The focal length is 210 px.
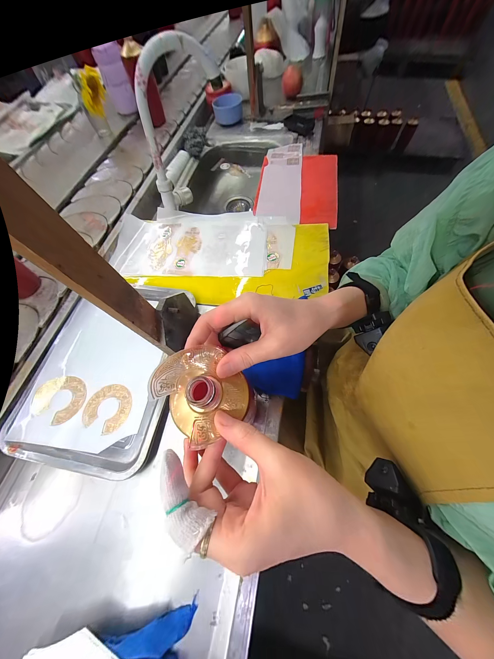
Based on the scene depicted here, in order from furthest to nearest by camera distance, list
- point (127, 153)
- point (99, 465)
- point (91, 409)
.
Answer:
point (127, 153) > point (91, 409) > point (99, 465)

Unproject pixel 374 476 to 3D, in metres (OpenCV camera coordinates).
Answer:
(0.138, 0.159, 0.226)

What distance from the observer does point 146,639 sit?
0.243 metres

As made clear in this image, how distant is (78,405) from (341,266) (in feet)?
3.630

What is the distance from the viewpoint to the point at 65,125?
0.785 m

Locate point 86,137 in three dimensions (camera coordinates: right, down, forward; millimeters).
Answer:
(-573, -687, 747)

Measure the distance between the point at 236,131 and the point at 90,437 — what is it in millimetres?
1042

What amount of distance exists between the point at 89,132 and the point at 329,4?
153.5 centimetres

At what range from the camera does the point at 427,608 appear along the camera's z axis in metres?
0.157

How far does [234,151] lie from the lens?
78.6 cm

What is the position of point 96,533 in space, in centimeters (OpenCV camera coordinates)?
(-21.8, 29.4, 30.2)

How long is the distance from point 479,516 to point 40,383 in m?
0.594

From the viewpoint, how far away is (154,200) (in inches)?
23.41

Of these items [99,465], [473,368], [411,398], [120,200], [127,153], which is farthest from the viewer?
[127,153]

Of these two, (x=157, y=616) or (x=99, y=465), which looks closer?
(x=157, y=616)

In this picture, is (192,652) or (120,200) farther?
(120,200)

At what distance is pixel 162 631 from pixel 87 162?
1184 mm

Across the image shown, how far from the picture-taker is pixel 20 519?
327 mm

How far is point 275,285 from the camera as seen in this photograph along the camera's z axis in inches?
17.48

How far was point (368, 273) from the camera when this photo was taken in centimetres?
28.9

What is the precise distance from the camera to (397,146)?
1872 mm

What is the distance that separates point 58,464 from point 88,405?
9.1 cm
